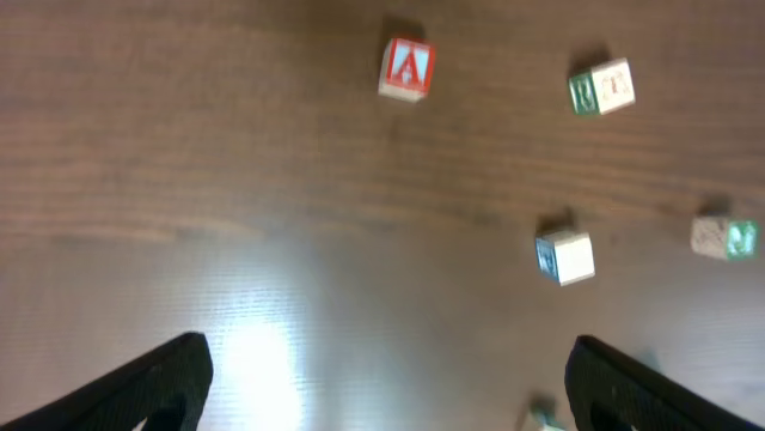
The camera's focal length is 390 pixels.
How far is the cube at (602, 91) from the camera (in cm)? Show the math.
Real size: about 3.3 cm
Edge pixels: (594, 68), (609, 111)
Size in pixels = sqrt((609 - 594)^2 + (111 - 68)^2) = 46 px
Depth = focal length * real size / size in pixels = 390 * 3.3 / 46 = 28.0 cm
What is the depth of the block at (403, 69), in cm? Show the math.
Real size: about 3.2 cm
Edge pixels: (383, 65), (431, 75)
Size in pixels = sqrt((431 - 383)^2 + (75 - 65)^2) = 49 px
Depth = focal length * real size / size in pixels = 390 * 3.2 / 49 = 25.5 cm
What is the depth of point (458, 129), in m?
0.30
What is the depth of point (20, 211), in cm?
25.2
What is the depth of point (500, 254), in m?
0.32
